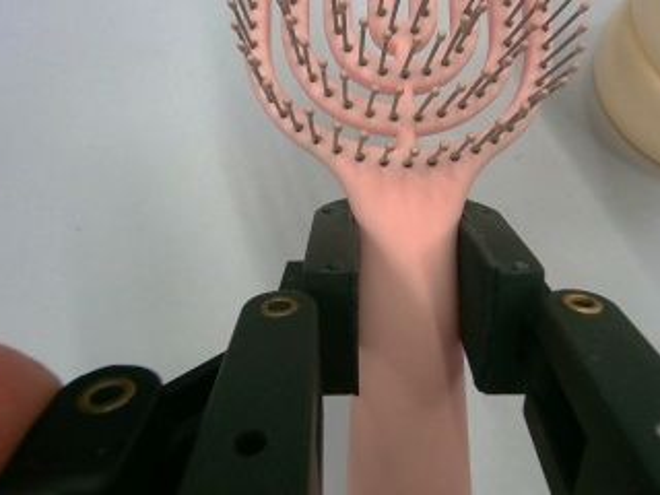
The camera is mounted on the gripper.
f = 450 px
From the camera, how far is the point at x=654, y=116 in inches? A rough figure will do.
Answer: 6 inches.
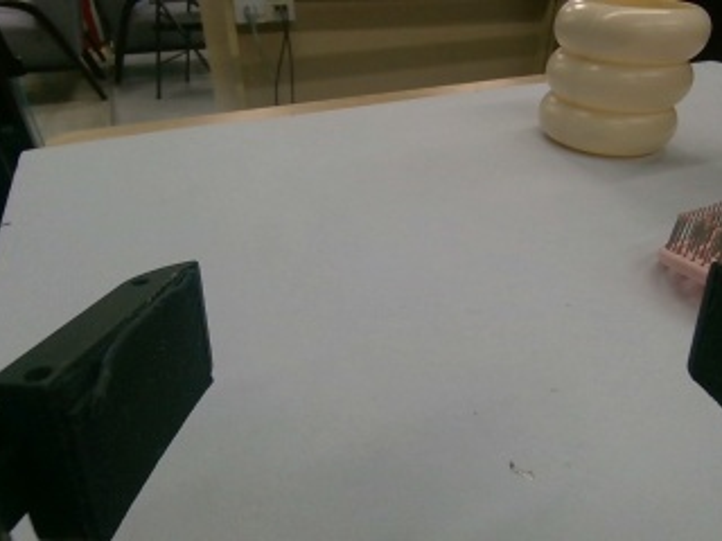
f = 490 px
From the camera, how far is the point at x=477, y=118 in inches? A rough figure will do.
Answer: 17 inches.
